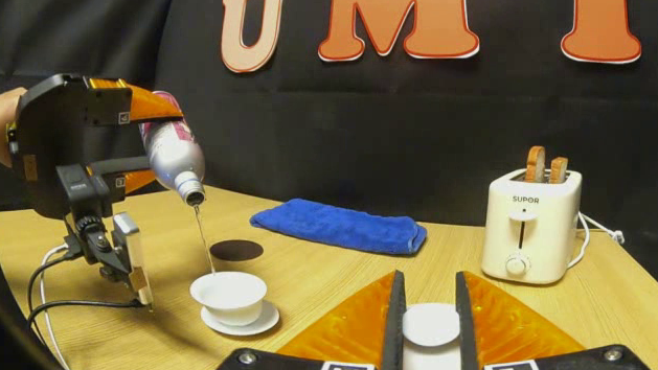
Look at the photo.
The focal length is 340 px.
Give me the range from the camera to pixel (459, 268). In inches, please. Pixel (459, 268) sits about 19 in away.
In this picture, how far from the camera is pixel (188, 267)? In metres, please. It's roughly 0.50 m from the lens.
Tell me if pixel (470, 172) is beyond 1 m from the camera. no
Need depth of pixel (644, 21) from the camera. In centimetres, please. Depth: 29 cm.
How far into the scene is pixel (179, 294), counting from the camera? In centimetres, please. Looks like 41 cm.
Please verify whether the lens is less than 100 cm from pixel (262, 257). yes
